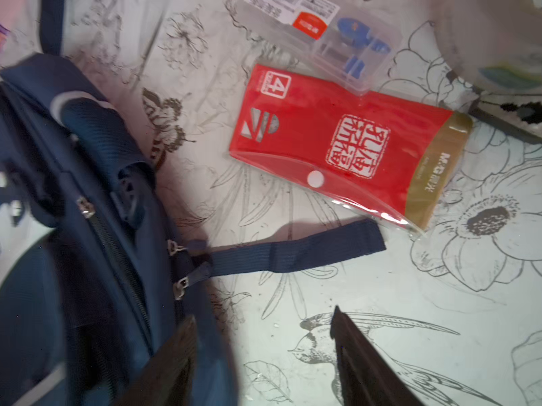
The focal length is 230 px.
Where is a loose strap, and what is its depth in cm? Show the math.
Pixel: (297, 250)
Opposite edges: (293, 240), (300, 270)
Apparent size = √((300 - 293)² + (270 - 240)²) = 31 px
Physical size ≈ 2.6 cm
Distance = focal length · physical size / apparent size = 230 · 2.6 / 31 = 19.3 cm
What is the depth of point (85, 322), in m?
0.163
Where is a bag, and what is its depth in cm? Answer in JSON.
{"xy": [33, 281], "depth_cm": 17.3}
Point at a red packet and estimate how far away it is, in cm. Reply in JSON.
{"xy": [342, 152], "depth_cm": 17.3}
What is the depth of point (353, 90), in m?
0.166
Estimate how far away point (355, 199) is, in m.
0.170
